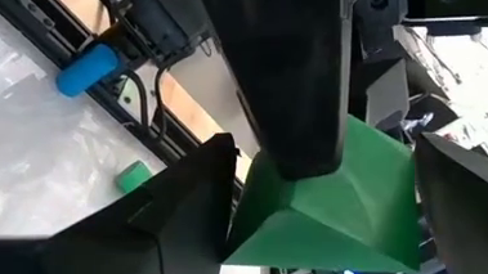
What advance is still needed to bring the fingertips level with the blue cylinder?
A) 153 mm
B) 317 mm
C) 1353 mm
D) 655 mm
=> B
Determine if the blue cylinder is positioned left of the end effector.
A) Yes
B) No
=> A
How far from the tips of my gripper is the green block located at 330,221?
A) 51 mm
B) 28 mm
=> B
